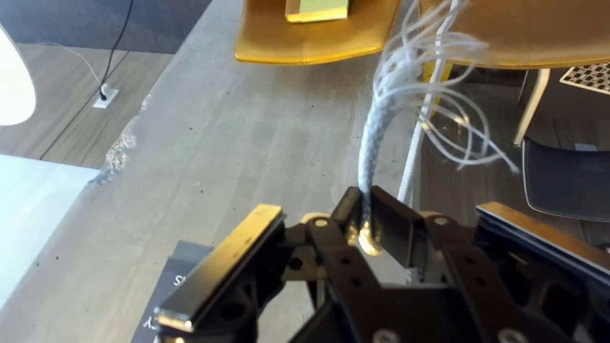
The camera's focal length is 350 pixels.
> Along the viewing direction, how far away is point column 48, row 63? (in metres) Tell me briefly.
Roughly 2.11 m from the viewpoint.
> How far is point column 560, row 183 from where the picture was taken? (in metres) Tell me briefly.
1.17 m, roughly.
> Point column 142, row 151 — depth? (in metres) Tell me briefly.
Looks like 0.84 m.
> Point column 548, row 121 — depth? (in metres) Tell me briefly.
Estimated at 1.56 m.
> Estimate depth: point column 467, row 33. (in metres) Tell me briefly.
It's about 0.68 m away.
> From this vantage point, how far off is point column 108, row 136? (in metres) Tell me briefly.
Depth: 1.73 m.
